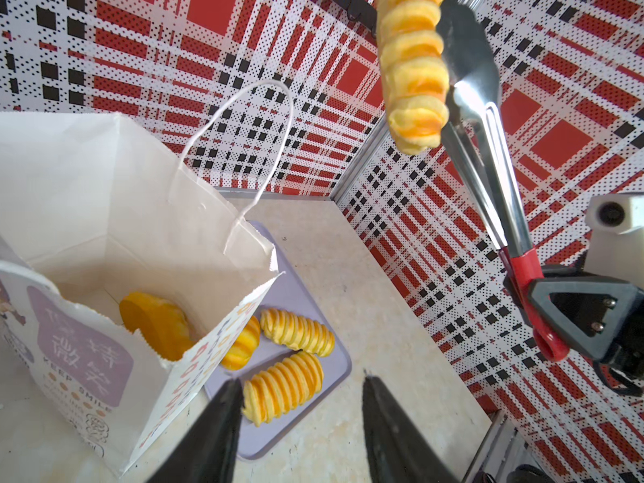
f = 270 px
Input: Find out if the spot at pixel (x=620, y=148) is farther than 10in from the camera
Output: Yes.
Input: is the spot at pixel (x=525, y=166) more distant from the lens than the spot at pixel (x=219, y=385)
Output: Yes.
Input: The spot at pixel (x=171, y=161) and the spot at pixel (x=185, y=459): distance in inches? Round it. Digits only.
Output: 10
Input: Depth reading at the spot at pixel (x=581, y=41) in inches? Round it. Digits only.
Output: 23
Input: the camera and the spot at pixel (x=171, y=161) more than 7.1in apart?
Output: Yes.
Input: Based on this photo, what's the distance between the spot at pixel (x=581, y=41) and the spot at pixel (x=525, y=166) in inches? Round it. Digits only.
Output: 9
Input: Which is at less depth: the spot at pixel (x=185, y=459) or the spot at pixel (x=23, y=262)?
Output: spot at pixel (x=185, y=459)
